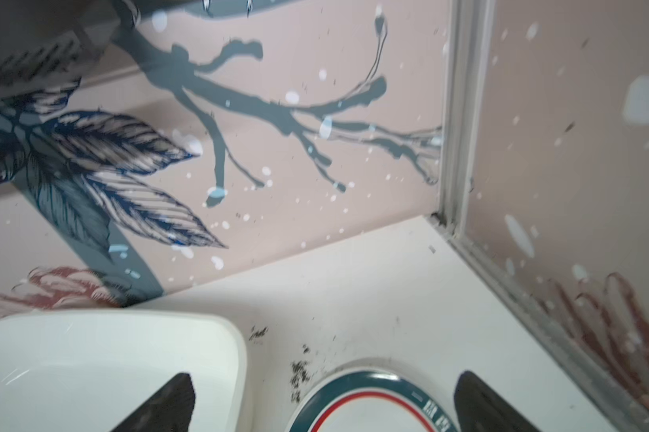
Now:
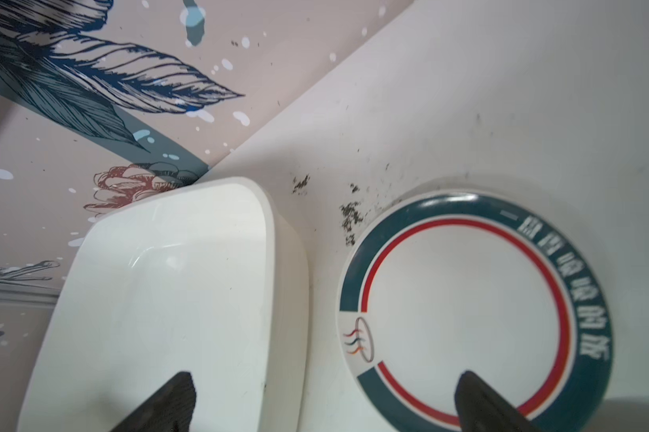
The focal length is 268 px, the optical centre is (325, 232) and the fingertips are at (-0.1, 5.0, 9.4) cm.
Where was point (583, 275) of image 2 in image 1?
out of view
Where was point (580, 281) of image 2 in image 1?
out of view
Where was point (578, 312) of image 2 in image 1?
out of view
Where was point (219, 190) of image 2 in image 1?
[193, 323]
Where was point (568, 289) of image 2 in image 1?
out of view
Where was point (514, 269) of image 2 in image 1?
out of view
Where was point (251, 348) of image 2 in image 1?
out of view
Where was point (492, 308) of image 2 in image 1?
out of view
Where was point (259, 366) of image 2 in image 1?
out of view
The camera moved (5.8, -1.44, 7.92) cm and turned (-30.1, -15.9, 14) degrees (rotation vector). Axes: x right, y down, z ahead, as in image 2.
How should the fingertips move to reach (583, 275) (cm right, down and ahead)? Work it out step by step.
Same point in image 1: out of view, so can't triangulate
Estimated depth: about 16.7 cm
Right of the camera = (x - centre x) * depth / focal length = (583 - 325) * 16.7 / 268 = 16.1 cm
Down from the camera = (y - centre y) * depth / focal length = (275 - 232) * 16.7 / 268 = 2.7 cm
From the fingertips = (right, down, depth) - fingertips = (16.1, 2.7, 16.7) - (-0.1, 5.0, 9.4) = (16.2, -2.3, 7.3) cm
Between the fingers? no
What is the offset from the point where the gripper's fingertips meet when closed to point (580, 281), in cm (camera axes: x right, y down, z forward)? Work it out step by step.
Same point in image 1: out of view, so can't triangulate
Estimated depth: about 16.8 cm
Right of the camera: about 16.1 cm
Down from the camera: about 2.9 cm
From the fingertips = (right, down, depth) - fingertips = (16.1, 2.9, 16.8) - (-0.1, 5.0, 9.4) = (16.2, -2.1, 7.4) cm
Between the fingers? no
